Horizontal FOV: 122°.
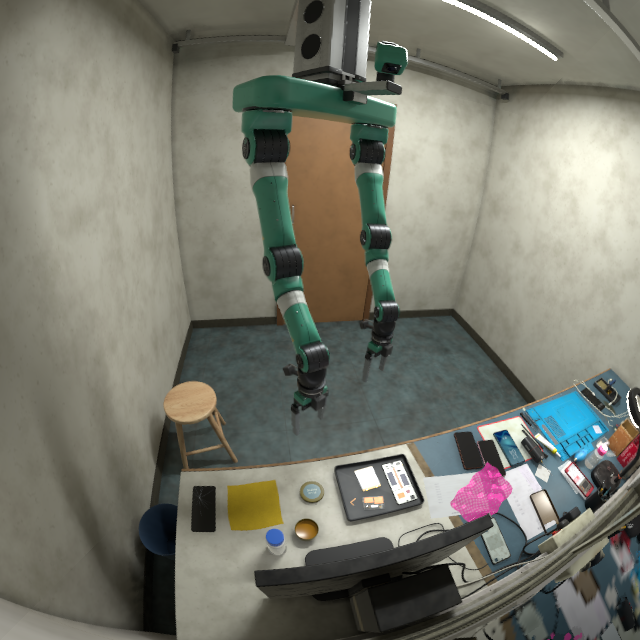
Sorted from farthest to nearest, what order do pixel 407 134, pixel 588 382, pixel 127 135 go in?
pixel 407 134 → pixel 588 382 → pixel 127 135

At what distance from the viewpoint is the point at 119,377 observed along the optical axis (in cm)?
115.8

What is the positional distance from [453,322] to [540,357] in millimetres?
1220

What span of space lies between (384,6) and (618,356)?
98.93 inches

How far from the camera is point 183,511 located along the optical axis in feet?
2.23

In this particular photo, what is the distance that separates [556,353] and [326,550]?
2.17 m

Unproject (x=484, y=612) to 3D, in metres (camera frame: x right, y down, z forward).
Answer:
(0.299, 0.532, 0.300)

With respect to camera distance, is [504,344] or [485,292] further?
[485,292]

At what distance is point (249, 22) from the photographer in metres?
1.25

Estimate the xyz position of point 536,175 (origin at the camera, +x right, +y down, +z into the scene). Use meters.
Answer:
(1.741, -1.162, 1.789)

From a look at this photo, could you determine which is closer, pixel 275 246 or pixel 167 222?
pixel 275 246

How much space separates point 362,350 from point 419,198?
4.777 feet

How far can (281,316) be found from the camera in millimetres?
2813

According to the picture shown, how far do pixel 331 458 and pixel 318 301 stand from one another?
2.02 metres

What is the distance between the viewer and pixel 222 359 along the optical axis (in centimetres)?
239.2

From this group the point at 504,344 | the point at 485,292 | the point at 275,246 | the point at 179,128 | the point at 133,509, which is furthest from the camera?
the point at 485,292

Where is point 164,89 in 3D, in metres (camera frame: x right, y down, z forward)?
(-1.069, -1.585, 1.448)

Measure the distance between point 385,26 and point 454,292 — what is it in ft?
8.68

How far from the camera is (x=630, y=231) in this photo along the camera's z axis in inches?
42.60

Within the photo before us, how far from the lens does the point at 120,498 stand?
3.059ft

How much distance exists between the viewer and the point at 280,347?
2584 mm

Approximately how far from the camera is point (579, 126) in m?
1.24

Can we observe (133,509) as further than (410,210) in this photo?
No
